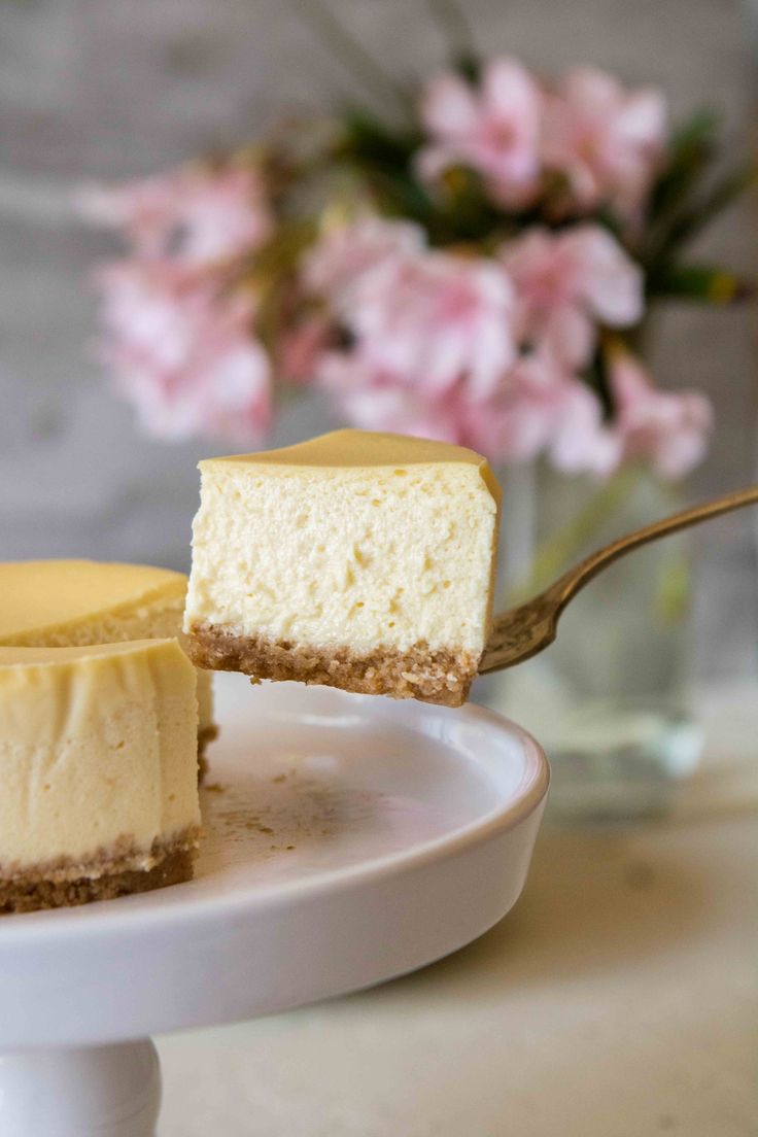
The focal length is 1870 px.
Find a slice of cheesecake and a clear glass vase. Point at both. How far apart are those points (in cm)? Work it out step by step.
Slice of cheesecake: pixel (348, 564), depth ~ 47.8 cm
Clear glass vase: pixel (600, 643), depth ~ 77.3 cm
Difference across the image ~ 10.4 cm
Depth difference = 77.3 - 47.8 = 29.5 cm
Total distance = sqrt(difference across the image**2 + depth difference**2) = sqrt(10.4**2 + 29.5**2) = 31.3 cm
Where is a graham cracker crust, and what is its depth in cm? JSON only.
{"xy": [339, 665], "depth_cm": 48.3}
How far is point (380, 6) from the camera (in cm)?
94.1
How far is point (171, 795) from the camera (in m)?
0.436
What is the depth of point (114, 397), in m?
0.960
